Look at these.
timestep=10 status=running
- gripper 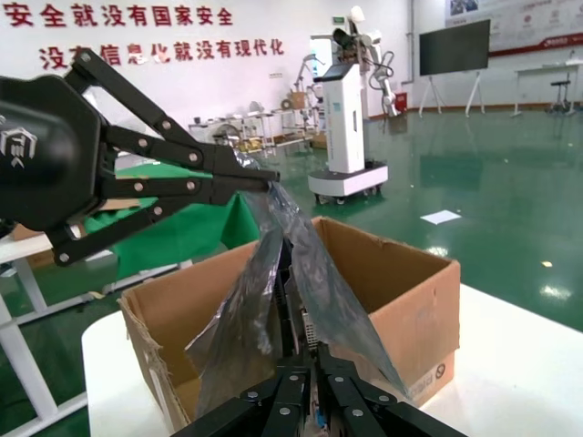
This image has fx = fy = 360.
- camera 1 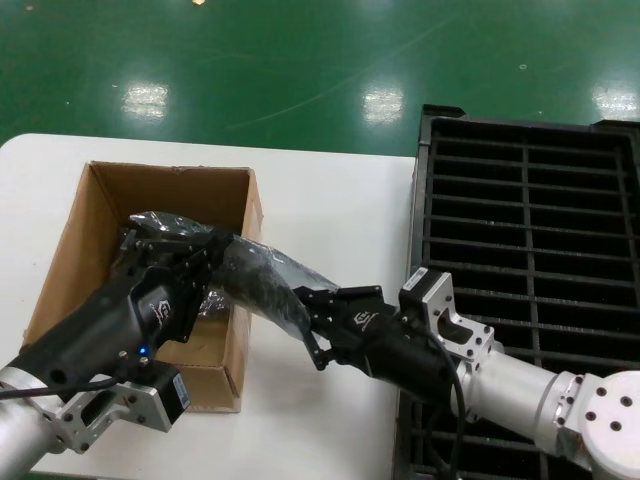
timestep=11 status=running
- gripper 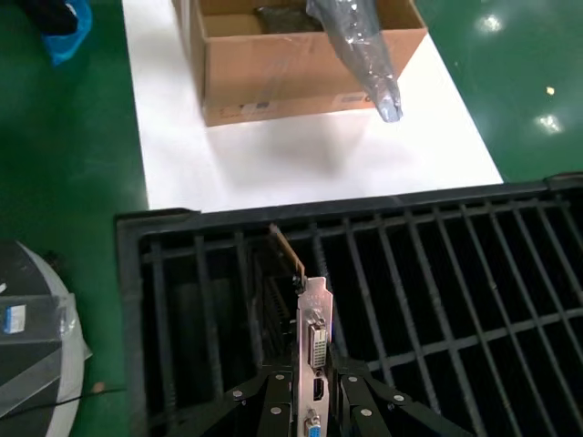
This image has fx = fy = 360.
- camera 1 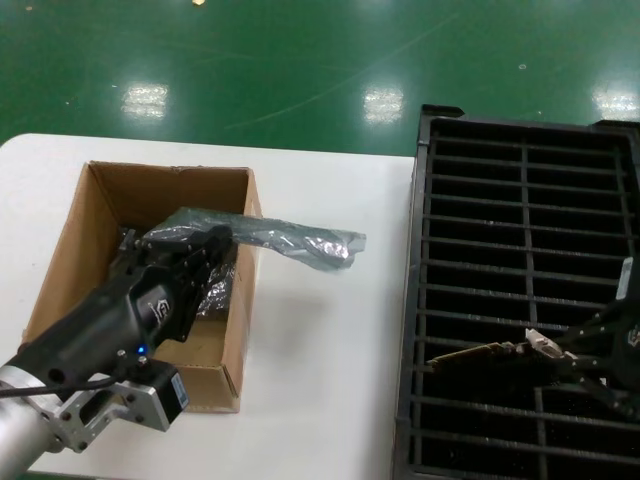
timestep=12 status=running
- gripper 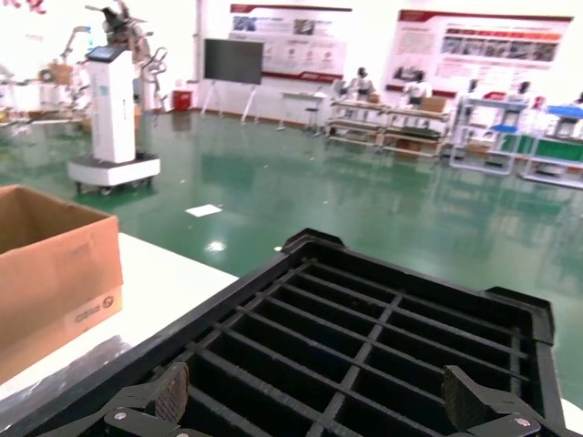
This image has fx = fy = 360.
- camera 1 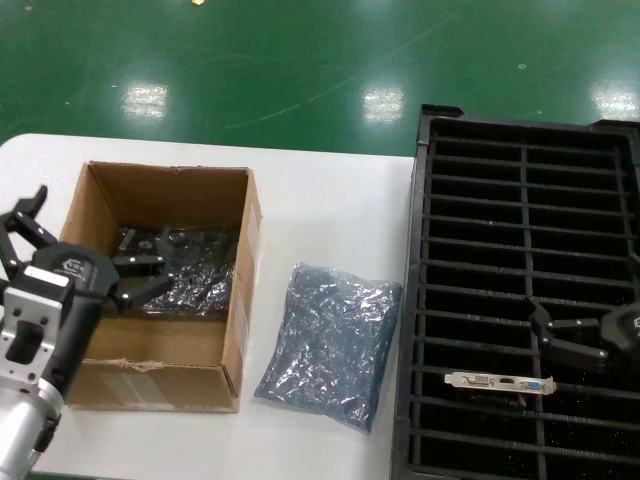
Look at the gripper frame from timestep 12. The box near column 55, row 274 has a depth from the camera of 1.5 ft.
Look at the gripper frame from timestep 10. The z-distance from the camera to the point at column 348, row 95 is 9.6 ft.
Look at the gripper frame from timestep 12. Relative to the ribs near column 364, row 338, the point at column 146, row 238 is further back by 6.6 ft.
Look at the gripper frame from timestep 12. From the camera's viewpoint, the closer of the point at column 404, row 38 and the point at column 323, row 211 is the point at column 323, row 211.
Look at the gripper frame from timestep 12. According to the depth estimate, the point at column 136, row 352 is 1.0 ft from the camera.
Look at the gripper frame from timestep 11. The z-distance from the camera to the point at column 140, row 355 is 0.9 ft.
